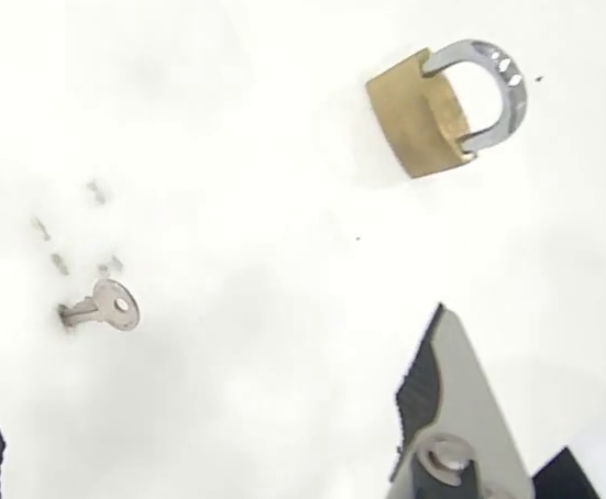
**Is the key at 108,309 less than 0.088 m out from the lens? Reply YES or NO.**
NO

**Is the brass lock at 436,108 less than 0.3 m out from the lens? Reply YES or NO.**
YES

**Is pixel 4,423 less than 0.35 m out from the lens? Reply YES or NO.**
YES

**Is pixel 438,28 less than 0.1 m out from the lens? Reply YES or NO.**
NO

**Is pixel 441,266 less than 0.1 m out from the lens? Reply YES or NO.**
NO

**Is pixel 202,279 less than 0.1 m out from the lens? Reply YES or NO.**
NO

